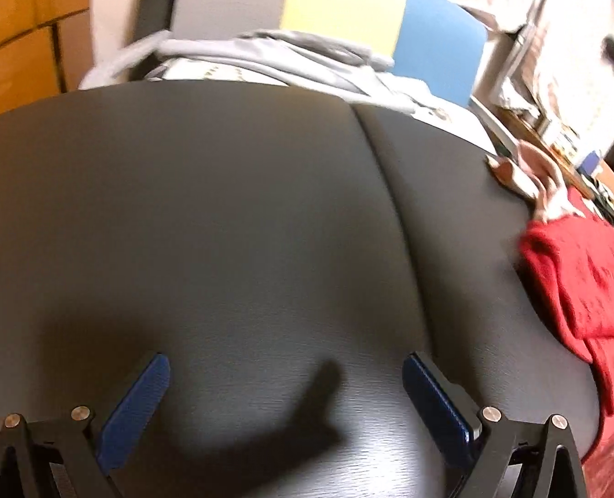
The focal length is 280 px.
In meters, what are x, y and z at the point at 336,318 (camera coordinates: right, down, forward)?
(0.018, 0.042, 0.167)

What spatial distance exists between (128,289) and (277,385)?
0.107 m

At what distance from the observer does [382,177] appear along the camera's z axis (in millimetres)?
276

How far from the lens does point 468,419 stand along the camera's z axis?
6.3 cm

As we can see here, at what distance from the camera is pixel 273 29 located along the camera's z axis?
71.1 cm

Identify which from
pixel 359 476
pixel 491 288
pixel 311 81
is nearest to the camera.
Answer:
pixel 359 476

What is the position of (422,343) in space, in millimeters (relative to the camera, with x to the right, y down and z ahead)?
(77, 61, 167)

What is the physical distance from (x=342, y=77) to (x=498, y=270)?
2.172 ft

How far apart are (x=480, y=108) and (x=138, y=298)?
3.881 feet

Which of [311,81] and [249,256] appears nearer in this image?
[249,256]

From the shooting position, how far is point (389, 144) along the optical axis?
0.328 meters

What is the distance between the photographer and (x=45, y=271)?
0.136 m

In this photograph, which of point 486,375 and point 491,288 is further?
point 491,288

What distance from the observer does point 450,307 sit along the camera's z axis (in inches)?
7.44

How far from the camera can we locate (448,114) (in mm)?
728

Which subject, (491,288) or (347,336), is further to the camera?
(491,288)

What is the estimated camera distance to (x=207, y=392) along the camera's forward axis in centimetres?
12.3

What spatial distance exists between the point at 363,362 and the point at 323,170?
0.178 meters

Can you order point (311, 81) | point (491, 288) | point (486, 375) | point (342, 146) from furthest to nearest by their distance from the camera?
point (311, 81), point (342, 146), point (491, 288), point (486, 375)

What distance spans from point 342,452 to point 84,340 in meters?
0.159

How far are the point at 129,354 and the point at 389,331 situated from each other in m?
0.156

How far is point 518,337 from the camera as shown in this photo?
186mm

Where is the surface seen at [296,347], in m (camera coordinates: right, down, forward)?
(-0.005, 0.055, 0.150)
